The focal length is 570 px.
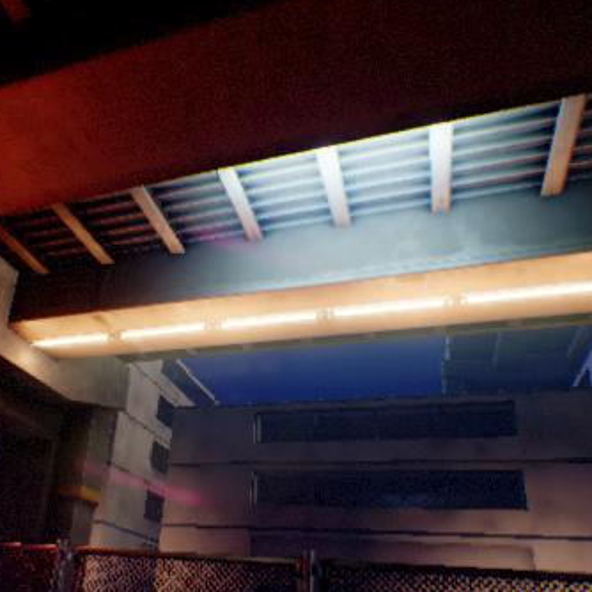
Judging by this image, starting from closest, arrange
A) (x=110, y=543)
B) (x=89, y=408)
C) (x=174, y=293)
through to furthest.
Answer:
(x=174, y=293), (x=89, y=408), (x=110, y=543)

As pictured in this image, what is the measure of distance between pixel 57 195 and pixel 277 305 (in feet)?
15.9

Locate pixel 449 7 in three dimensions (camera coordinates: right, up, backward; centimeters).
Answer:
(148, 288, -676)

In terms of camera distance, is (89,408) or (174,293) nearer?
(174,293)

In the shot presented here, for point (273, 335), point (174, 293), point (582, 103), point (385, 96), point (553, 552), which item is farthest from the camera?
point (553, 552)

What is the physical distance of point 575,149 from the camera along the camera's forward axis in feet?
34.7

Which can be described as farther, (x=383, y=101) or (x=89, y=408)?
(x=89, y=408)

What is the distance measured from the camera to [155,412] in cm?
3285

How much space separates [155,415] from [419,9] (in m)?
29.6

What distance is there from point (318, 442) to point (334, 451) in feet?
2.77

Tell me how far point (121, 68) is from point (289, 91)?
2.06 meters

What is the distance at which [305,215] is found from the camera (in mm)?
12028

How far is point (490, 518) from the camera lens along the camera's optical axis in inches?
906

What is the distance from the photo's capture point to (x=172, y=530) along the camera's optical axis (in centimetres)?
2502

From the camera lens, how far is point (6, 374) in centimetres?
1311

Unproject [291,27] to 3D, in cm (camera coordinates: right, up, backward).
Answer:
(-13, 286, -682)

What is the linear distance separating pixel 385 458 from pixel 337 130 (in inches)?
773

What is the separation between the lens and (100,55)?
704 centimetres

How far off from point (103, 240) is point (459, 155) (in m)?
7.29

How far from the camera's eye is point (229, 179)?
10.6 m

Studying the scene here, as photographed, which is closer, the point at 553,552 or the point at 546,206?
the point at 546,206

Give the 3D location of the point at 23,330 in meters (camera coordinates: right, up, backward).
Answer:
(-6.58, -0.81, -12.87)

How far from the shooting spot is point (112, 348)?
13646 millimetres
